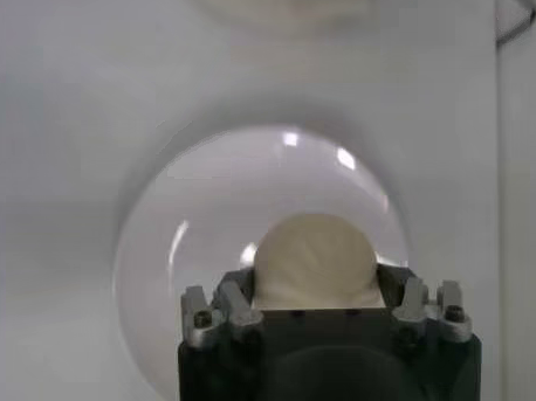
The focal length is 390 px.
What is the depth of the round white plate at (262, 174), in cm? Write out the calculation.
Actual span ≈ 29.5 cm
Edge pixels: (118, 312), (364, 167)
Span in pixels = √((364 - 118)² + (312 - 167)²) = 286 px
Depth = focal length × actual span / span in pixels = 390 × 29.5 / 286 = 40.2 cm
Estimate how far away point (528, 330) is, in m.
0.513
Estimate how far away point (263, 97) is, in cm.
44.6
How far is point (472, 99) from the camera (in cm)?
51.3
